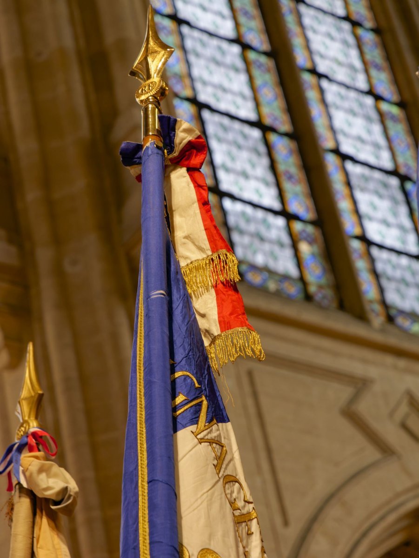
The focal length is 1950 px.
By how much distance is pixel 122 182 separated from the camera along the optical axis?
1167cm

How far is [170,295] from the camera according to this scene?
6.01m

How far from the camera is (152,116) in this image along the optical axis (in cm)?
663

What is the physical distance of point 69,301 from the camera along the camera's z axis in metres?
10.9

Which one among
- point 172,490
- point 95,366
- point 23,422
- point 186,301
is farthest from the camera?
point 95,366

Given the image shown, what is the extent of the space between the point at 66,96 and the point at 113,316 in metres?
1.98

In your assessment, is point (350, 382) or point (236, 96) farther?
point (236, 96)

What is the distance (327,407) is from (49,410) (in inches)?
85.9

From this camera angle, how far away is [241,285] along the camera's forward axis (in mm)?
11953

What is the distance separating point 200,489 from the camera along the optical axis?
530 cm

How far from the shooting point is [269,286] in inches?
513

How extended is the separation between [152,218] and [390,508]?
5.76 metres

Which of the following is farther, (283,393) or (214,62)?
(214,62)

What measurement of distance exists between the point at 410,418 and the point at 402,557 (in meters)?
0.97

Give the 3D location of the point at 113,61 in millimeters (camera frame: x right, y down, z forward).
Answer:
(-618, -1405, 12564)

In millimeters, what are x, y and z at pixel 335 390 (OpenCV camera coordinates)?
(772, 688, 11981)

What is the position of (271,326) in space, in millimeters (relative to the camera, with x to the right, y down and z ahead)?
(377, 288, 11878)

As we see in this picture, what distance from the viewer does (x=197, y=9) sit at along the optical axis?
1525 centimetres

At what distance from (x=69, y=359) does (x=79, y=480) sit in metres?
0.86

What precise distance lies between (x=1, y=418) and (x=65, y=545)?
3.11 metres

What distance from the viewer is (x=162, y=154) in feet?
21.4

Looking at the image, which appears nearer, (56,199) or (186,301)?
(186,301)

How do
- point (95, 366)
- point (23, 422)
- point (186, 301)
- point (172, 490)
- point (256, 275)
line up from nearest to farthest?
point (172, 490), point (186, 301), point (23, 422), point (95, 366), point (256, 275)
